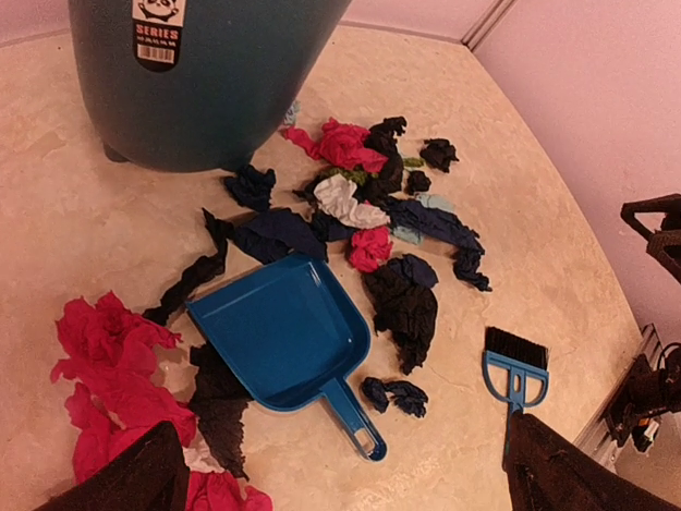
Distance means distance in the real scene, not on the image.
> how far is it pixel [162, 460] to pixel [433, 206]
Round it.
About 16 inches.
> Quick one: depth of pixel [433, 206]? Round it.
About 17 inches.
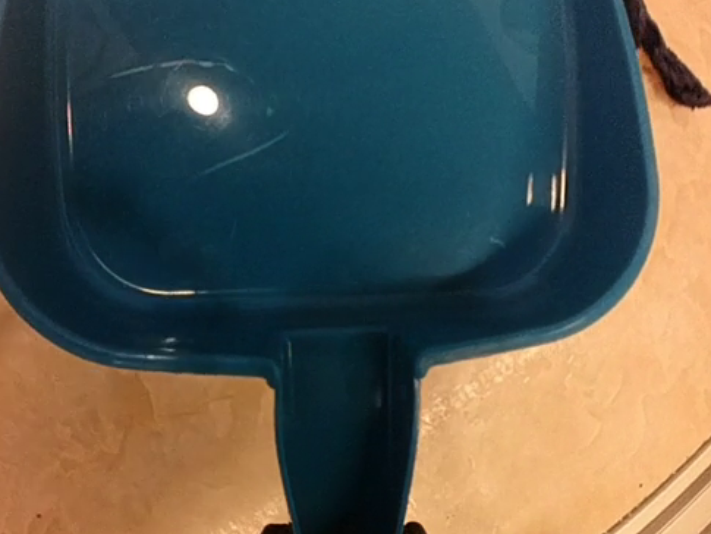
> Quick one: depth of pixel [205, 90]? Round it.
About 3 inches.
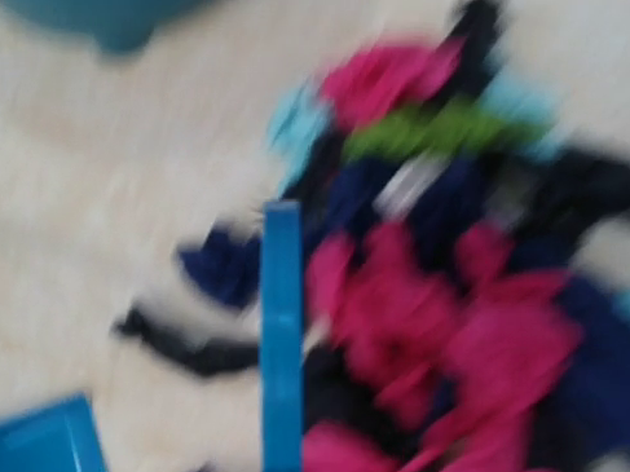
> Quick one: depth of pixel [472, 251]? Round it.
About 11 inches.
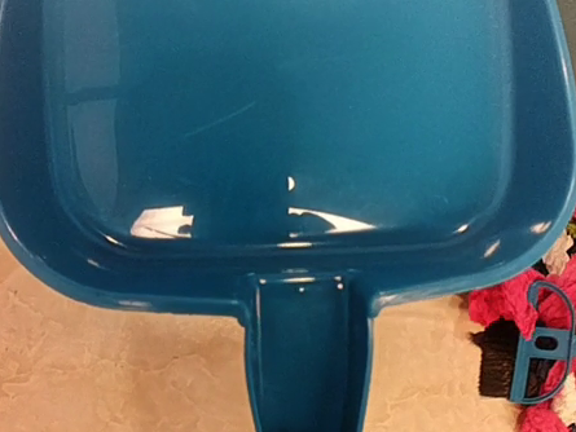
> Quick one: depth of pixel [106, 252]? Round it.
About 4 inches.
